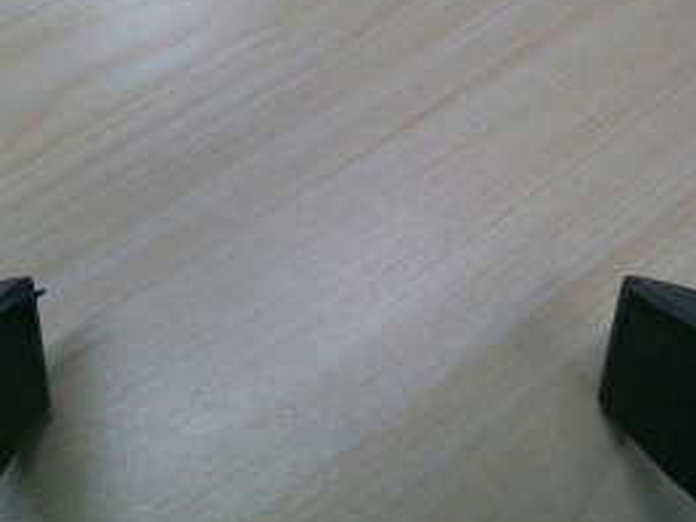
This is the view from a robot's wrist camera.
| depth of point (369, 343) | 0.105 m |
| camera-nearest of point (107, 51) and point (527, 406) | Point (527, 406) |
| distance from camera to point (17, 215) | 0.108 m |
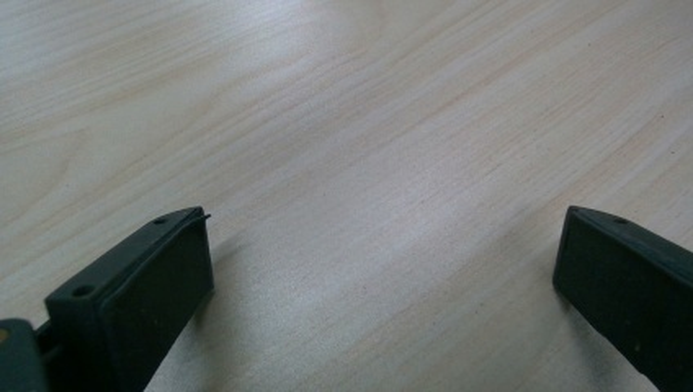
| depth of point (399, 236) | 0.105 m |
| camera-nearest of point (345, 350) and point (293, 57) | Point (345, 350) |
| distance from camera to point (226, 84) | 0.133 m |
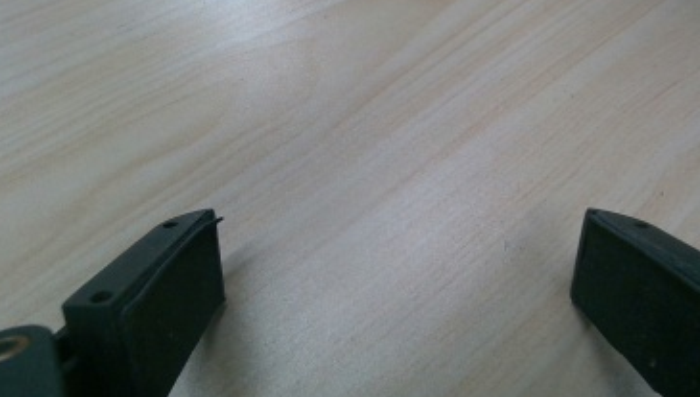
| depth of point (342, 60) | 0.141 m |
| camera-nearest of point (210, 25) and point (292, 142) | Point (292, 142) |
| distance from camera to point (186, 202) | 0.116 m |
